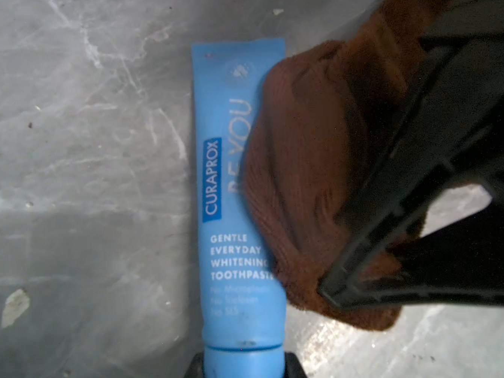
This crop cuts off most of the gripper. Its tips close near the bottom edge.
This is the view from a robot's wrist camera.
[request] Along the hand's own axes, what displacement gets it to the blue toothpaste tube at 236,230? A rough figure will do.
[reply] Should be 0 in to the left, 2 in up and 1 in forward.
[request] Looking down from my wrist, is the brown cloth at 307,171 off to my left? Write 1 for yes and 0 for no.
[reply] 0
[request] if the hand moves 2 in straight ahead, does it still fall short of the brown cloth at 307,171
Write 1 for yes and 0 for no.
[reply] 0
